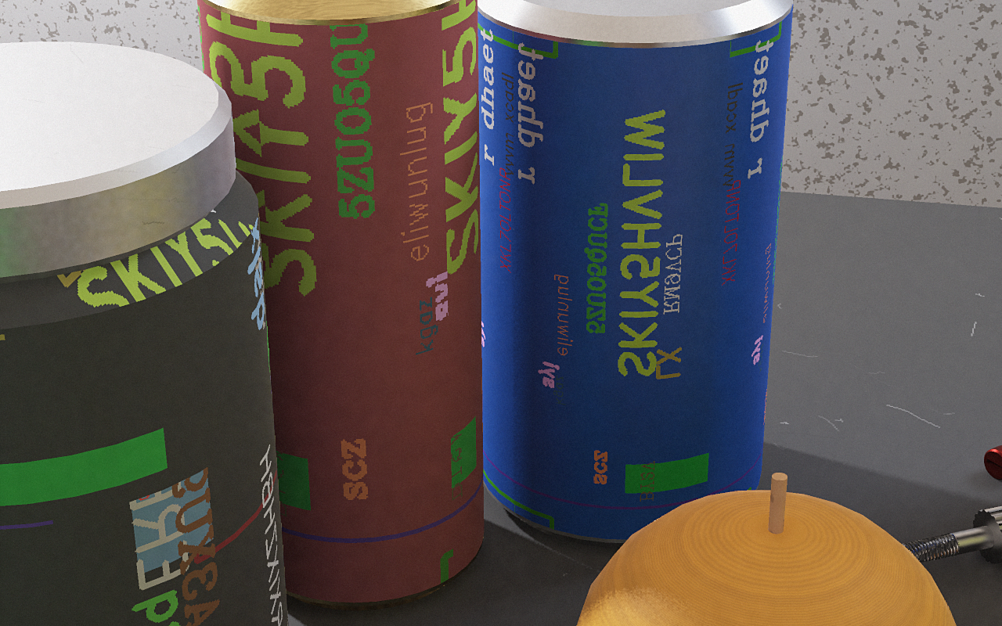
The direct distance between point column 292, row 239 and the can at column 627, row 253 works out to 7.0cm.
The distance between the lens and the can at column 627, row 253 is 36.4cm.
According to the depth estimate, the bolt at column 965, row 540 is 38.8cm from the camera.
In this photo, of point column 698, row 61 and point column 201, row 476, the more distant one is point column 698, row 61.
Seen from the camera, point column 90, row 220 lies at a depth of 27.2cm.
